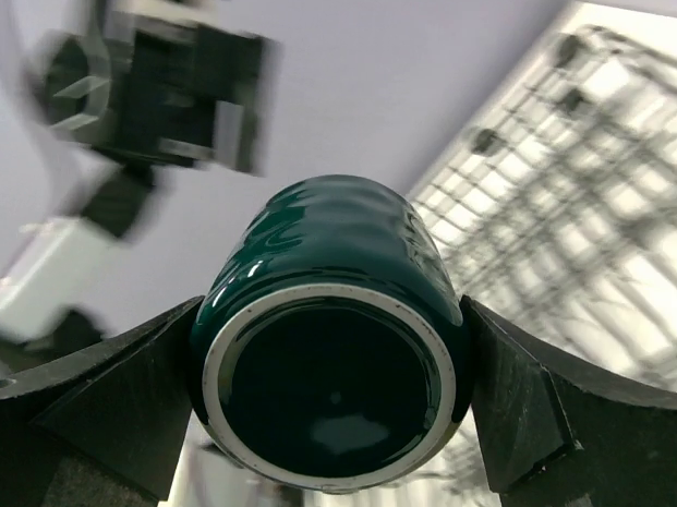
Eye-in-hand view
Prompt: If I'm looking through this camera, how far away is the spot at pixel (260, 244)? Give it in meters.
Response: Depth: 0.121m.

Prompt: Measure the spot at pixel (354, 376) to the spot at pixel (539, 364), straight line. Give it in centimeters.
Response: Best guess: 4.5cm.

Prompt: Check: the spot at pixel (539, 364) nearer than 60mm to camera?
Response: No

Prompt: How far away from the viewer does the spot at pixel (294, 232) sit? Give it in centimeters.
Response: Close to 12.0cm.

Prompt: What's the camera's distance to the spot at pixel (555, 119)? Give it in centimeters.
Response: 52.9cm from the camera.

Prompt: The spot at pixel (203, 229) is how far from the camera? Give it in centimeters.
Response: Somewhere near 78.5cm.

